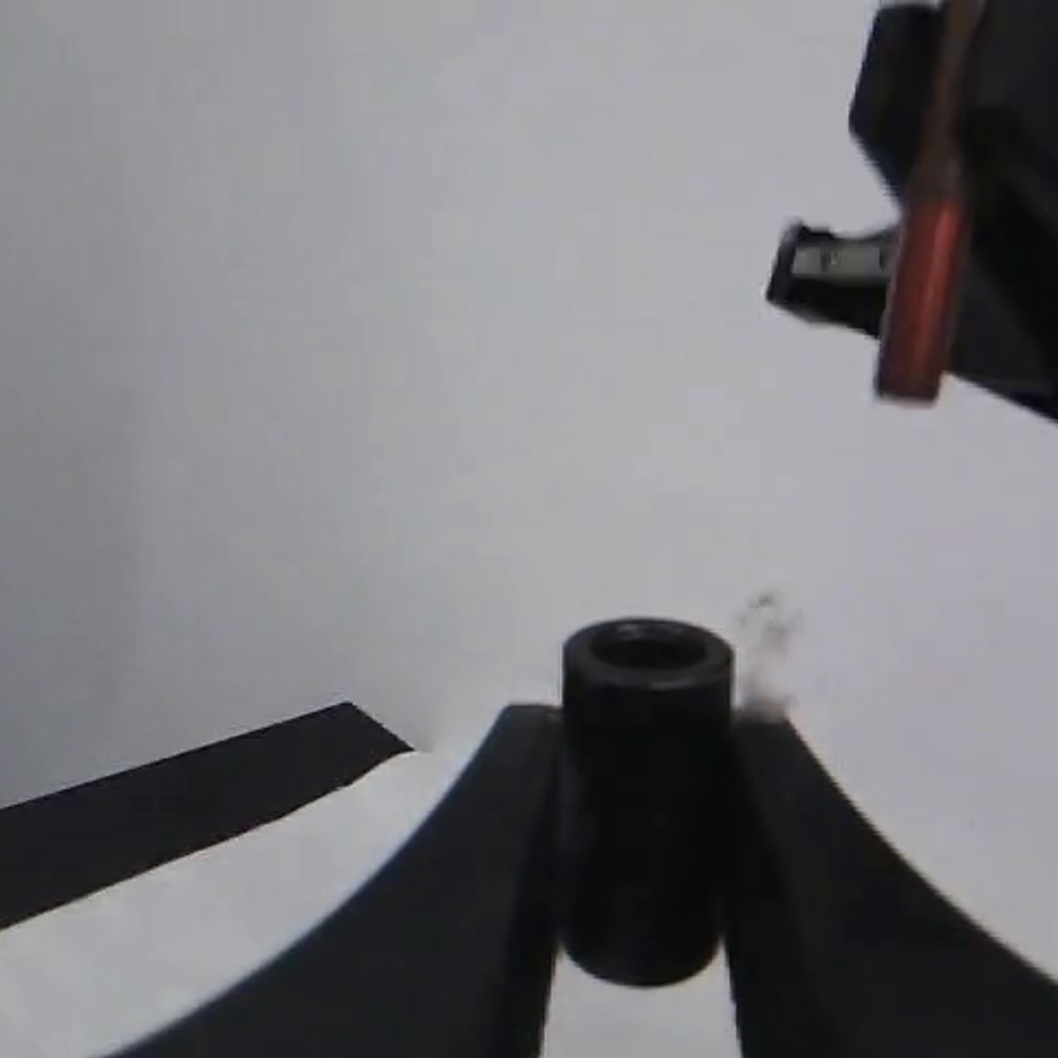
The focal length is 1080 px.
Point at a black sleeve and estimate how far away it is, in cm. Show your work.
Position in the image: (649, 827)
Opposite edges: (649, 618), (649, 986)
Size in the image = 986 - 618 = 368 px
True size: about 3.5 cm
Distance from the camera = focal length * true size / size in the image = 1080 * 3.5 / 368 = 10.3 cm
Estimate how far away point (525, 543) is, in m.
0.72
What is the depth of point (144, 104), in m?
0.81
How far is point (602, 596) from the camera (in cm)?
69.9
